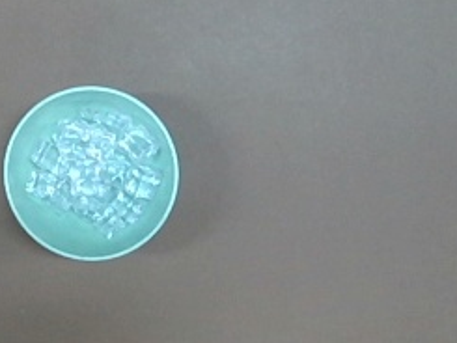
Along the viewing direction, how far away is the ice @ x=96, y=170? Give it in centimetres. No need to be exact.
about 58 centimetres
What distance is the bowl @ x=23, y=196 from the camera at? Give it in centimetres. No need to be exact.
about 58 centimetres
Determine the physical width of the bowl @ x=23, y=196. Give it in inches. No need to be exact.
about 5 inches
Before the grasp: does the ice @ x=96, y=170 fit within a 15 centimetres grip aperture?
yes
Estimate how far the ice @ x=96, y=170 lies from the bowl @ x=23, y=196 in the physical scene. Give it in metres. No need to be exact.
about 0.06 metres
